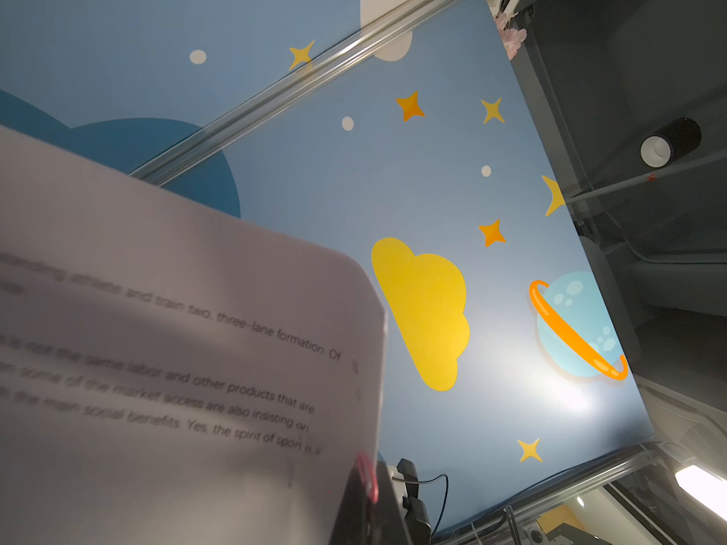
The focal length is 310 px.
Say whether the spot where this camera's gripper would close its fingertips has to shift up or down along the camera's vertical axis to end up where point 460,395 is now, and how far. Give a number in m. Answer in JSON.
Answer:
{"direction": "down", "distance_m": 0.210}

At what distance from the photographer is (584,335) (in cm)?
67.1

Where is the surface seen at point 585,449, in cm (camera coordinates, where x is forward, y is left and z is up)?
(68.4, -52.5, -39.3)

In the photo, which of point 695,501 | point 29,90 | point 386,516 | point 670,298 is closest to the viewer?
point 386,516

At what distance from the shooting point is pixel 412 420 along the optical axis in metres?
0.686

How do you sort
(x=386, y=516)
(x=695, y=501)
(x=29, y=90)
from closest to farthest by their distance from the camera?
(x=386, y=516), (x=29, y=90), (x=695, y=501)

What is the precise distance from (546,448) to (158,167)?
1.031 m

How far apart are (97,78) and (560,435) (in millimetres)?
1052

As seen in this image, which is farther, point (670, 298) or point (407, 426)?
point (670, 298)

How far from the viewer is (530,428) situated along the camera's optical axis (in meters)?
0.683

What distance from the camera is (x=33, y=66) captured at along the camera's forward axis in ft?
1.279

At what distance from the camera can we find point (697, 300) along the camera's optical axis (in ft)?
6.229

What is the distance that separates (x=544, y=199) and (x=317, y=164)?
48.9 centimetres

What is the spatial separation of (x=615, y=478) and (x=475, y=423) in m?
0.341

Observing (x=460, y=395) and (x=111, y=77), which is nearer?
(x=111, y=77)

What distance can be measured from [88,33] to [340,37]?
0.386m

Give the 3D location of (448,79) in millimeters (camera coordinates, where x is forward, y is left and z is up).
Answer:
(649, -174, 365)

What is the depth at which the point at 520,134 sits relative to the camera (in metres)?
0.654

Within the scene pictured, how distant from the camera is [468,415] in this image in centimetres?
68.4

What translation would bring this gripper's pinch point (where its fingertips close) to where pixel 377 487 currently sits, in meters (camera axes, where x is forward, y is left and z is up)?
(-0.015, -0.002, 0.005)

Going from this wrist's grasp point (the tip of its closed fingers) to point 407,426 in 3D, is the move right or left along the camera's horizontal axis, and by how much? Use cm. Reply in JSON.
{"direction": "right", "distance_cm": 10.2}

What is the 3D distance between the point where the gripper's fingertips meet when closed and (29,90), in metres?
0.595

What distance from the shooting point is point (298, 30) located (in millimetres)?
541

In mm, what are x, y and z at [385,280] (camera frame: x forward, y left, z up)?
(671, -50, -22)

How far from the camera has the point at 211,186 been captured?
66.4 centimetres

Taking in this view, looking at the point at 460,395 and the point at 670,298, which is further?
the point at 670,298
